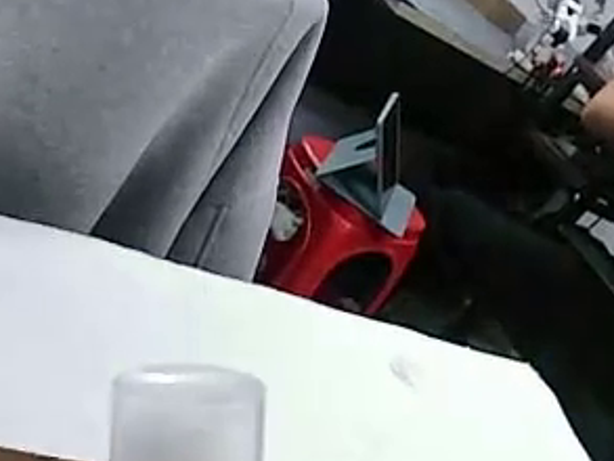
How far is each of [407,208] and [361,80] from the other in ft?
1.754

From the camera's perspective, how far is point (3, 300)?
507 millimetres

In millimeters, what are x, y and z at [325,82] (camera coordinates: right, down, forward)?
(39, -321, 2128)

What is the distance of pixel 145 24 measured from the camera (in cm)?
53.0

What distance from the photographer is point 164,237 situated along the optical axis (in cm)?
64.0

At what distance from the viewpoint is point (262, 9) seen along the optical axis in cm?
56.6

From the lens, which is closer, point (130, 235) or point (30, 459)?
point (30, 459)

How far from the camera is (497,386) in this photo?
79.3 cm

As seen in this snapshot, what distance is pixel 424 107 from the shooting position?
2100mm

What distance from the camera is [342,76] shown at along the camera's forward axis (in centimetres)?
211.1

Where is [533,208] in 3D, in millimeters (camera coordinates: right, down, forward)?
(414, -37, 1810)

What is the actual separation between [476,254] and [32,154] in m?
1.292

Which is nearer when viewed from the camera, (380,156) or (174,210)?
(174,210)

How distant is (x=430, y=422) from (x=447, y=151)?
4.591ft

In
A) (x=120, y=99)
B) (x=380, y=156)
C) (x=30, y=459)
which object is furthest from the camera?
(x=380, y=156)

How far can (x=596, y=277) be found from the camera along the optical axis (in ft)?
5.364

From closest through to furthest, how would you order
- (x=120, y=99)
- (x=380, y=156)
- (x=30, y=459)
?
(x=30, y=459), (x=120, y=99), (x=380, y=156)

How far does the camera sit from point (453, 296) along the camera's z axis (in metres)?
1.814

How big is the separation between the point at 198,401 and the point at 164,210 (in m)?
0.522

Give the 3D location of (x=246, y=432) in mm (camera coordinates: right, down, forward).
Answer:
(-7, 25, 113)

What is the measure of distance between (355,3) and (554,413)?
140.9 centimetres

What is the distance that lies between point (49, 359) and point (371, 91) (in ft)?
5.480

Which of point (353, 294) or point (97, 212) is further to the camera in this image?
point (353, 294)
